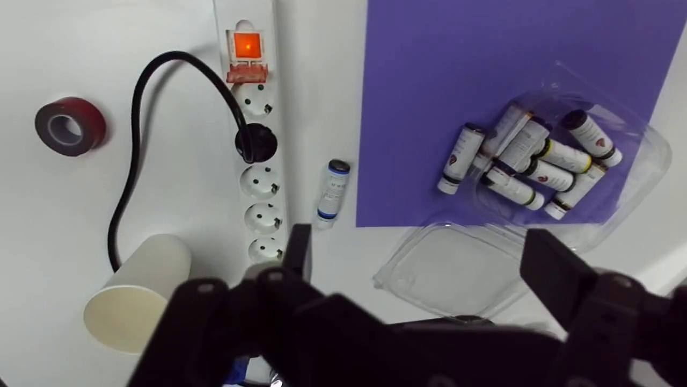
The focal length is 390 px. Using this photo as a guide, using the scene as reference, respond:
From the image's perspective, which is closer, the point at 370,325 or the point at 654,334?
the point at 370,325

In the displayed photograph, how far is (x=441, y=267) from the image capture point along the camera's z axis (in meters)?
0.515

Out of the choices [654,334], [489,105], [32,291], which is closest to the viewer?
[654,334]

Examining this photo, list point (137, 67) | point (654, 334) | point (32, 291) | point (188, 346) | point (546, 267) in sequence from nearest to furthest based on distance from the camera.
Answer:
point (188, 346), point (654, 334), point (546, 267), point (137, 67), point (32, 291)

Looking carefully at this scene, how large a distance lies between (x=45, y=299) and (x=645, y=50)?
0.735 m

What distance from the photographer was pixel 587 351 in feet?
0.259

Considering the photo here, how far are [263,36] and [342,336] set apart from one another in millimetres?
311

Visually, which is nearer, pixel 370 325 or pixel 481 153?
pixel 370 325

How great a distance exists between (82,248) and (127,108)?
0.604 feet

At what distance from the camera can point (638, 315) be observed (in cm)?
9.5

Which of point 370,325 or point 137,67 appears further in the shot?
point 137,67

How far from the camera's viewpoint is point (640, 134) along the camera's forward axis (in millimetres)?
454

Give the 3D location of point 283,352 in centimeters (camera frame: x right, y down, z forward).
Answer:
(-1.8, 4.5, 11.3)

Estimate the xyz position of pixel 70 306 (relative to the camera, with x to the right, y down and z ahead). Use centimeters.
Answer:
(-34.1, 13.7, 48.8)

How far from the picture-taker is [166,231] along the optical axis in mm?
455

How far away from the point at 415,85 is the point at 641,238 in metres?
0.386

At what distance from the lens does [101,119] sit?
0.384 meters

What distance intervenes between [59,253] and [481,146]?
49.1 cm

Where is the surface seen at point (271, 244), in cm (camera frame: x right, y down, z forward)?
(-8.4, 5.6, 44.8)

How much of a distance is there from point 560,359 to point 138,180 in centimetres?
43.7

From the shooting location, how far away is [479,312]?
21.95 inches

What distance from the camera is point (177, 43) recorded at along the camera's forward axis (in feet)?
1.195

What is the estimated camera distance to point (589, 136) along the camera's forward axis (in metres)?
0.419
